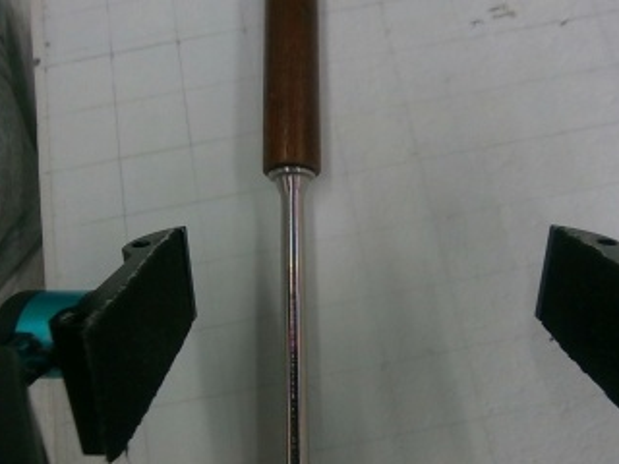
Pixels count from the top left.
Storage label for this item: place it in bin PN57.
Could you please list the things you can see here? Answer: Brown-handled metal rod, gripper jaws, gridded white surface
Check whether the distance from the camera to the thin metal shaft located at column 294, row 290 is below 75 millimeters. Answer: No.
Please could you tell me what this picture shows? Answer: It shows a slim metal tool with a brown handle on a white surface marked with grid lines, with dark gripper jaws on either side.
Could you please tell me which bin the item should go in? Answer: Bin PN57
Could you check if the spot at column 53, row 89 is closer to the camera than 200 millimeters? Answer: Yes.
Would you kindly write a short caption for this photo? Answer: A shiny metal rod with a brown handle lies between two black gripper jaws.
